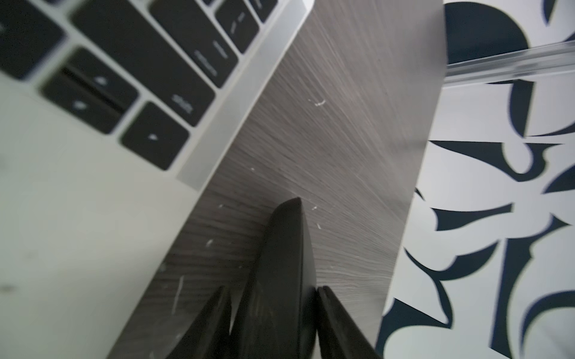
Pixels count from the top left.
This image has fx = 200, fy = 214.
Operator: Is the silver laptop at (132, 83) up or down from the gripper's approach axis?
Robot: up
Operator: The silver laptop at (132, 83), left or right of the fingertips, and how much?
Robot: left 1.8 in
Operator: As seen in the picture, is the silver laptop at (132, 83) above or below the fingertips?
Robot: above
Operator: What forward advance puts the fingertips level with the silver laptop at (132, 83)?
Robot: 0.3 in
